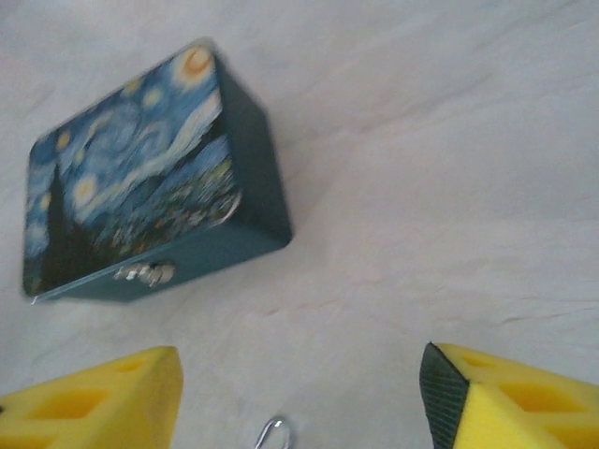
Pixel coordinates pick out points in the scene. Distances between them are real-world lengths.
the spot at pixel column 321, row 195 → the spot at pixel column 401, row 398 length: 0.133 m.
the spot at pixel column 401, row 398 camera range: 0.201 m.
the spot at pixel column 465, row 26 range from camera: 0.243 m.
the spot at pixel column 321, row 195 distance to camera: 0.254 m.
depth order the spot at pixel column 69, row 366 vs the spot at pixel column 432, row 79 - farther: The spot at pixel column 69, row 366.
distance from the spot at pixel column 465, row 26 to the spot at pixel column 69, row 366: 0.402 m.
